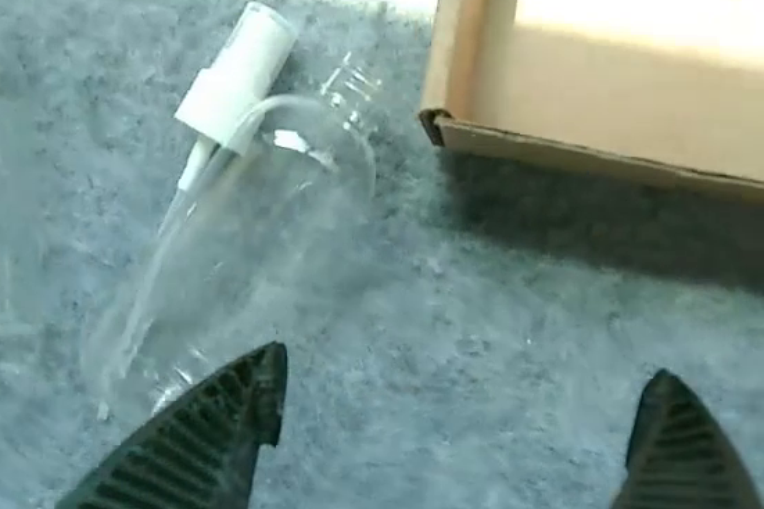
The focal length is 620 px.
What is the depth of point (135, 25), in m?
0.208
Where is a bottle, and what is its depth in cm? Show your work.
Pixel: (244, 237)
Endpoints: (110, 411), (372, 81)
Size in the image = sqrt((372 - 110)^2 + (411 - 81)^2) = 421 px
True size ≈ 13.5 cm
Depth = focal length * true size / size in the image = 620 * 13.5 / 421 = 19.9 cm
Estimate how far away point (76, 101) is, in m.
0.212
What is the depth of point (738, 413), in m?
0.159
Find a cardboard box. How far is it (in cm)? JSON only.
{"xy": [599, 40], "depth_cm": 17.0}
